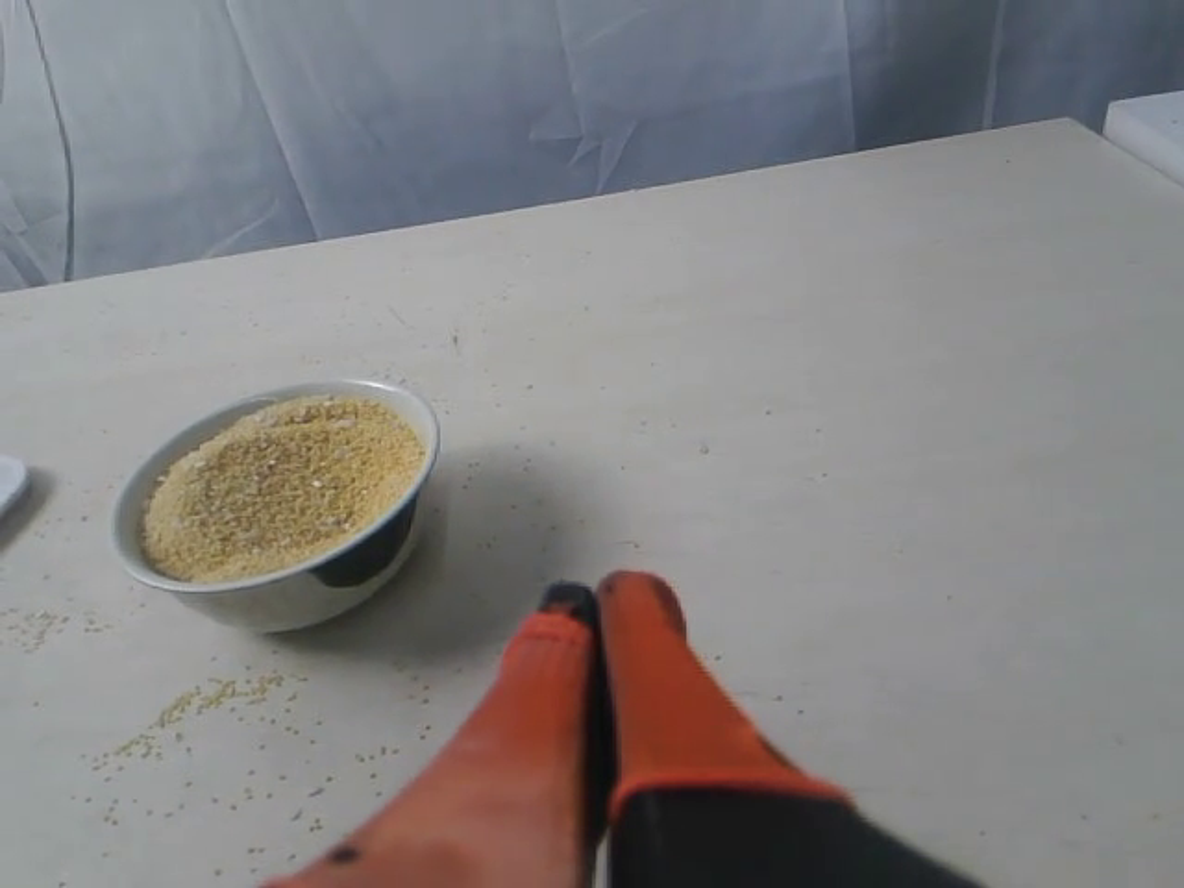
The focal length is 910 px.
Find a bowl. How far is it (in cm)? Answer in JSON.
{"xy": [315, 591], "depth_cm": 31.9}
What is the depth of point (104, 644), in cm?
37.1
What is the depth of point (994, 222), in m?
0.547
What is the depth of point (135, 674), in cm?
35.5
